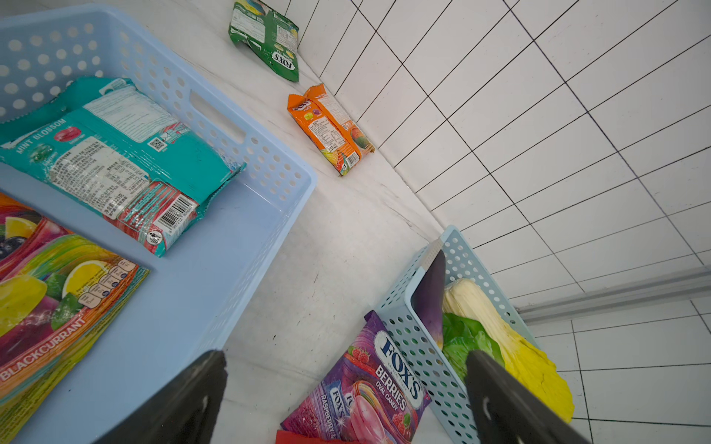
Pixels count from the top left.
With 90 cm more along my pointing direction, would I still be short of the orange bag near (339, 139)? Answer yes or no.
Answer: no
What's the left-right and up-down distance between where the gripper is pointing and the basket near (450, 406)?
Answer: right: 13.2 cm / down: 24.7 cm
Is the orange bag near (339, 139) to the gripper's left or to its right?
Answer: left
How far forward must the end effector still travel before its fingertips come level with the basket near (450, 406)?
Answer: 12.3 cm
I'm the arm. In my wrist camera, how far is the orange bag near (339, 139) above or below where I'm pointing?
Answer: up: 1.2 cm
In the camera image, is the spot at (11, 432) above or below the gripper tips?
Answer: below
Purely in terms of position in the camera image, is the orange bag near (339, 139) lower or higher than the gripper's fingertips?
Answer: higher
